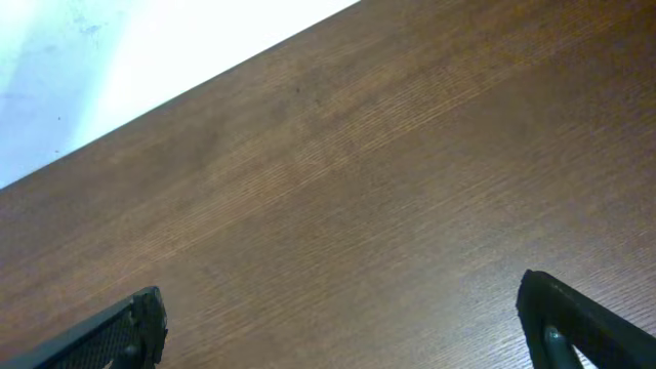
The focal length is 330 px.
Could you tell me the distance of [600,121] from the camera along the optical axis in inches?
12.17

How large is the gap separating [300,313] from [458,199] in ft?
0.591

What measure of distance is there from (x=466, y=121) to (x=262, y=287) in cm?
25.1

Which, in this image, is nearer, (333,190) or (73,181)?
(333,190)

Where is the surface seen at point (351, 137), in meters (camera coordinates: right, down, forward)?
(0.026, -0.045, 0.328)

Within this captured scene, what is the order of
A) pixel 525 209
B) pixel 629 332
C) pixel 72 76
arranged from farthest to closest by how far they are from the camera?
pixel 72 76, pixel 525 209, pixel 629 332

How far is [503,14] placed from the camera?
1.096ft

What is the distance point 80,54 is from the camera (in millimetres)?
325

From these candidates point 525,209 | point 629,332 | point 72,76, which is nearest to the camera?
point 629,332

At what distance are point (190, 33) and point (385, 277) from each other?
0.306 meters

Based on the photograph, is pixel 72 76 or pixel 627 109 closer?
pixel 627 109

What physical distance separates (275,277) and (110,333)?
0.804 ft

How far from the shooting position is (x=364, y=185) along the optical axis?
12.56 inches

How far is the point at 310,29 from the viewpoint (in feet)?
1.148

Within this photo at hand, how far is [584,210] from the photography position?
0.298 metres

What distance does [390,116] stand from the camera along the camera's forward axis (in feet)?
1.075

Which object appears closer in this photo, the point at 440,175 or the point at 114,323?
the point at 114,323

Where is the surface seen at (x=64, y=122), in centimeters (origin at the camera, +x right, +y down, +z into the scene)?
(-27.2, -6.3, 34.3)

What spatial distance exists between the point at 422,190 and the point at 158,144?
0.271 m

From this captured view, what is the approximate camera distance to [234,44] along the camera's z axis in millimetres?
341

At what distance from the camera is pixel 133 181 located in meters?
0.340

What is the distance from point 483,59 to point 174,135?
322 mm

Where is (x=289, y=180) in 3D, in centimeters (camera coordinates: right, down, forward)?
(-3.5, -0.2, 32.6)
